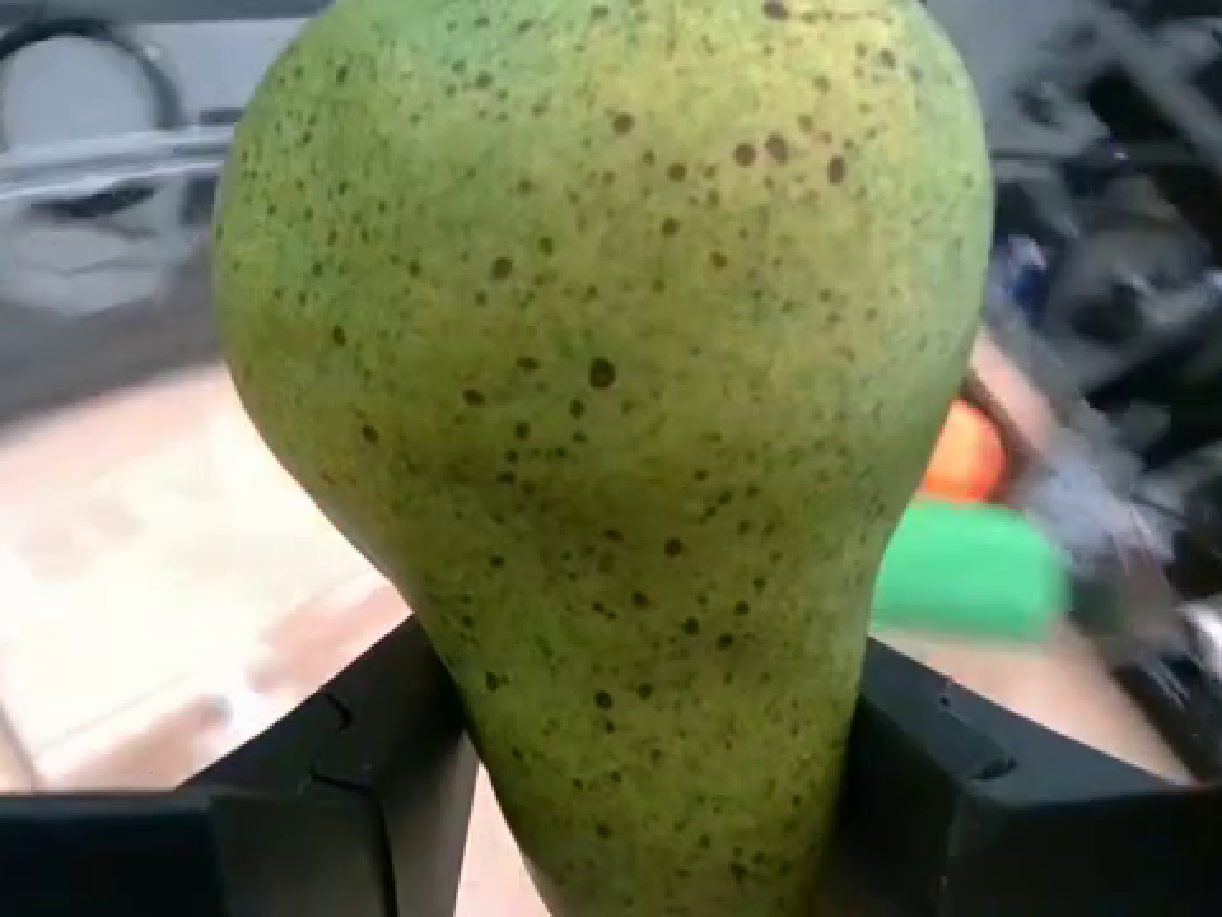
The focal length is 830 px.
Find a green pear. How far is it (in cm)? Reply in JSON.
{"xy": [602, 233], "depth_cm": 5.4}
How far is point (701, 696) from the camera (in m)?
0.067
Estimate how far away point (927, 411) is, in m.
0.062
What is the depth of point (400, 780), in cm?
6.4
